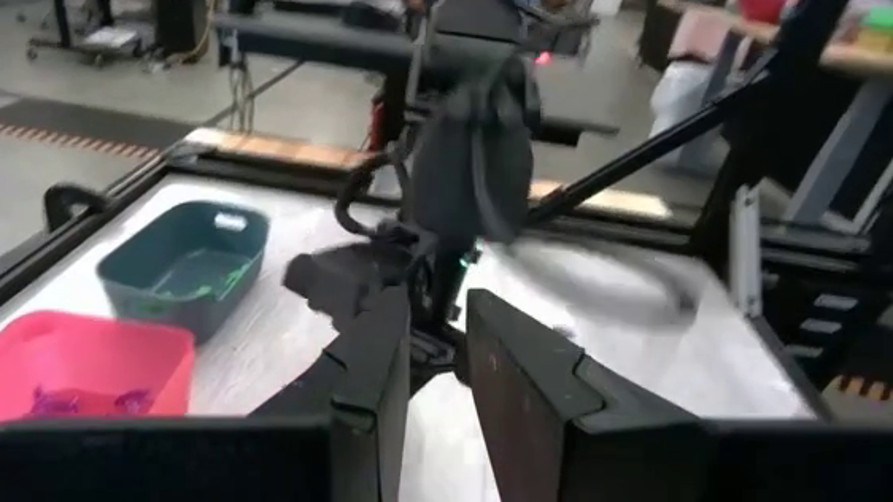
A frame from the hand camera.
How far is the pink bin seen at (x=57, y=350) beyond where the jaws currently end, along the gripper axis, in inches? The pink bin seen at (x=57, y=350) is 8.5 inches ahead.
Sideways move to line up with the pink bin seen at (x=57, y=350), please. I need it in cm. Best guess: 25.1 centimetres to the left.
